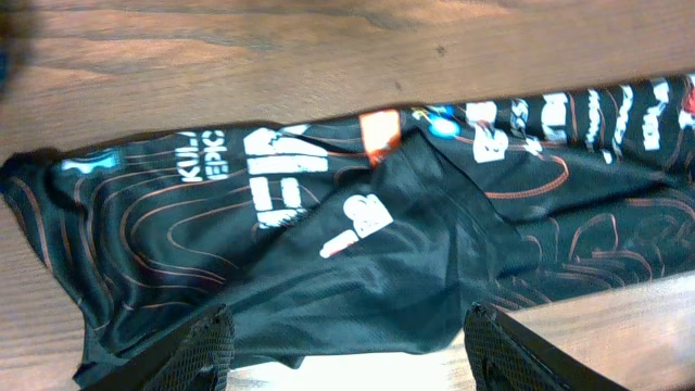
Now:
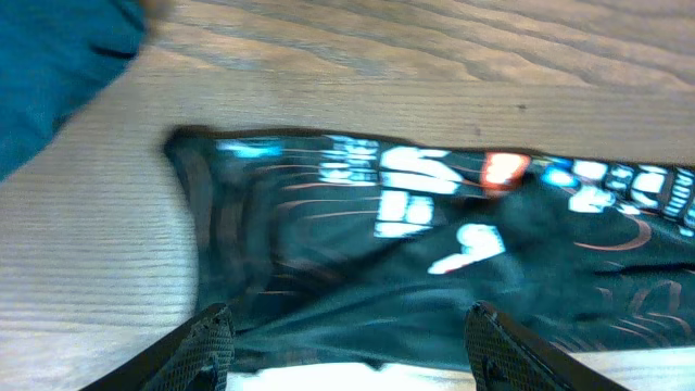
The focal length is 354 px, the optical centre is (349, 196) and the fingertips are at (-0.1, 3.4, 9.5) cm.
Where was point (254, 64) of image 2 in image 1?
[142, 64]
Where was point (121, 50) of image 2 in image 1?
out of view
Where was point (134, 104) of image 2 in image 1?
[23, 131]
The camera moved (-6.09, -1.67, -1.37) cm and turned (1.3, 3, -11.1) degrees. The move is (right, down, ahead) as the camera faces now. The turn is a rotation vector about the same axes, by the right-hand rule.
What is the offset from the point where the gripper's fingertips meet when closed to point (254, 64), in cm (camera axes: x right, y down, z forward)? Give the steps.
In image 1: (142, 64)
Lens distortion: small
Without the rotation = (142, 64) rotated by (-1.3, -3, 11.1) degrees = (148, 29)
Parallax in x = 148 - 254 = -106 px
Pixels from centre = 148 - 349 = -201 px
Depth = (focal length * move right - pixels from centre * move ahead) / parallax = (354 * (-6.09) - (-201) * (-1.37)) / (-106) = (-2155.86 - 275.37) / (-106) = -2431.23 / (-106) = 22.9 cm
Right of the camera = (x - centre x) * depth / focal length = (254 - 349) * 22.9 / 354 = -6.1 cm
Down from the camera = (y - centre y) * depth / focal length = (64 - 196) * 22.9 / 354 = -8.5 cm
Offset = (right, down, depth) - fingertips = (-6.1, -8.5, 22.9) - (-0.1, 3.4, 9.5) = (-6.0, -11.9, 13.4) cm
Between the fingers? no
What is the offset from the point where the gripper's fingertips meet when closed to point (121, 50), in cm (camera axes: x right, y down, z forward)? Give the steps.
In image 1: out of view, so can't triangulate
Depth by eye ~ 17.4 cm
Right of the camera ~ -11.4 cm
Down from the camera ~ -7.3 cm
Offset = (right, down, depth) - fingertips = (-11.4, -7.3, 17.4) - (-0.1, 3.4, 9.5) = (-11.3, -10.7, 7.9) cm
Between the fingers? no
